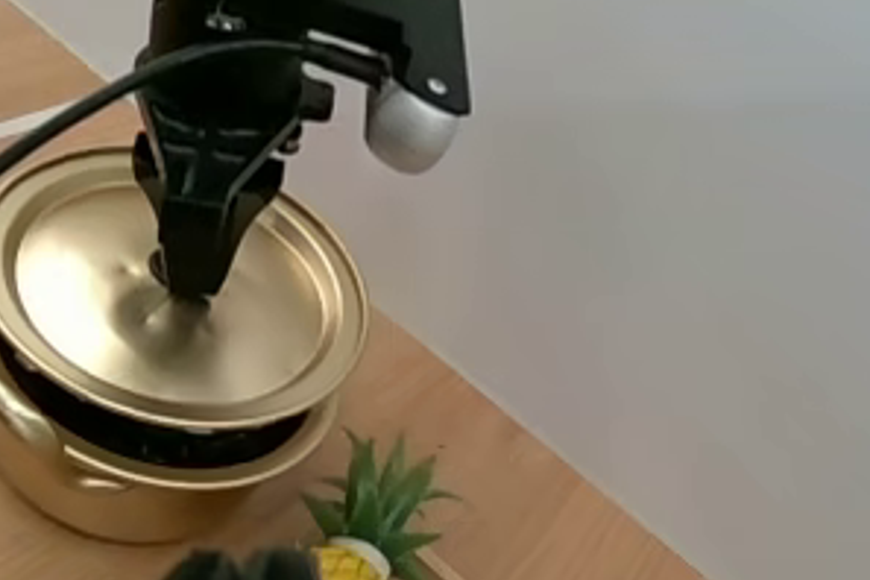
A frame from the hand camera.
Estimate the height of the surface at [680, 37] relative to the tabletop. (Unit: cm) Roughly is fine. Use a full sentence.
Measured up from the tabletop, the surface at [680, 37] is at 24 cm.
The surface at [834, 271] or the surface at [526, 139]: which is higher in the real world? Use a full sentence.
The one that's higher is the surface at [834, 271].
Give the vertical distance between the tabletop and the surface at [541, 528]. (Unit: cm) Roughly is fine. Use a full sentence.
Measured up from the tabletop, the surface at [541, 528] is at 0 cm.
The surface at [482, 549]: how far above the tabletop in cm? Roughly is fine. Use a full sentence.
The surface at [482, 549] is 0 cm above the tabletop.
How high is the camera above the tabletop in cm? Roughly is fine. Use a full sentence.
The lens's height over the tabletop is 41 cm.
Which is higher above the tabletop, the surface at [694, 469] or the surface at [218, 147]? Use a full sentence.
Of the surface at [694, 469] and the surface at [218, 147], the surface at [218, 147] is higher.
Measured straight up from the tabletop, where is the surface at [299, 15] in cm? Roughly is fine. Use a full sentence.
Relative to the tabletop, the height of the surface at [299, 15] is 24 cm.
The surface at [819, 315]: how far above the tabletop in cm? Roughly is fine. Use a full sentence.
Measured up from the tabletop, the surface at [819, 315] is at 17 cm.
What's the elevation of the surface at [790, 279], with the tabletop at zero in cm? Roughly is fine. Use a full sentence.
The surface at [790, 279] is 17 cm above the tabletop.
